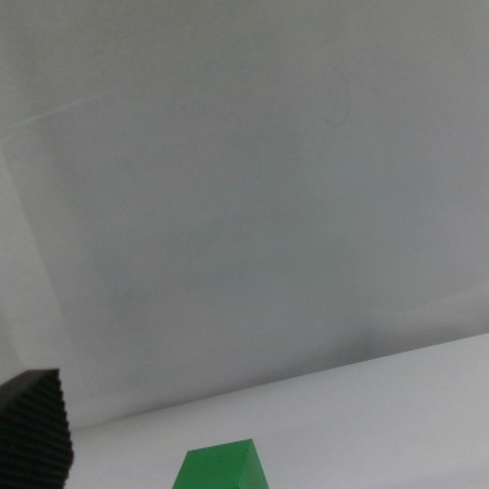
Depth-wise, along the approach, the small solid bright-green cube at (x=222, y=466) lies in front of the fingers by 24cm.
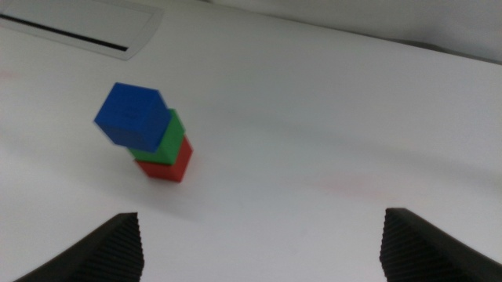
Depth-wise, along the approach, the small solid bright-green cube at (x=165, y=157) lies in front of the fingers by 28cm.
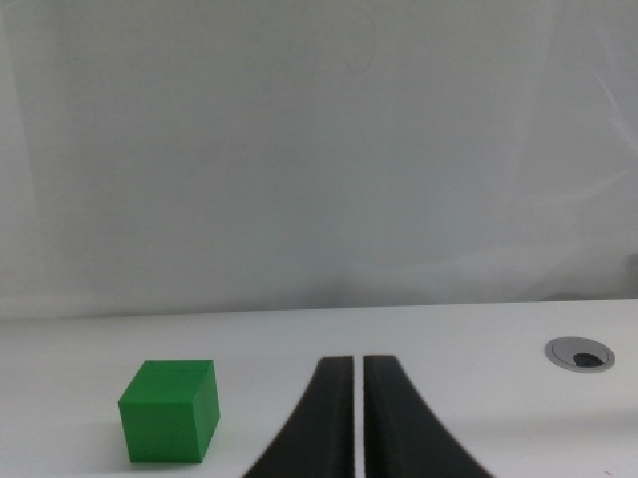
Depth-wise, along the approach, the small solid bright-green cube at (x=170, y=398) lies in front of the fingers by 23cm.
